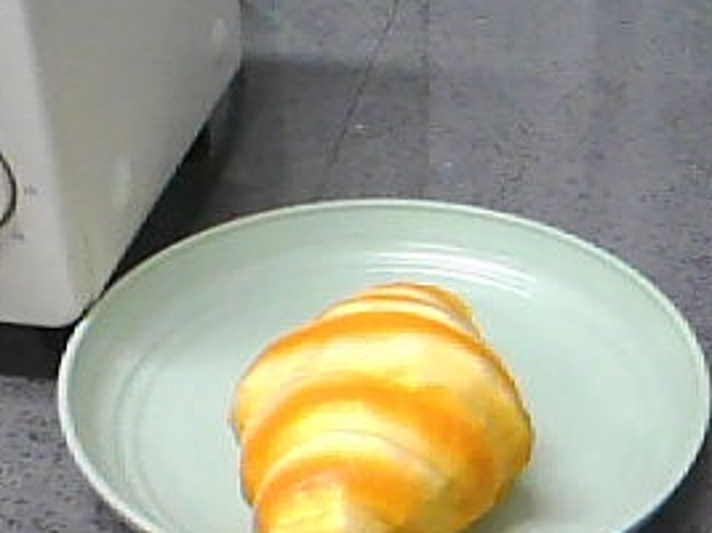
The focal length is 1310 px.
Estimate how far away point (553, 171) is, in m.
0.558
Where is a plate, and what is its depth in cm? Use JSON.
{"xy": [606, 361], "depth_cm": 43.2}
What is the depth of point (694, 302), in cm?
47.7
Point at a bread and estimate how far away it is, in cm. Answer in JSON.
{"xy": [382, 427], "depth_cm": 32.7}
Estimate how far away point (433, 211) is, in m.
0.478
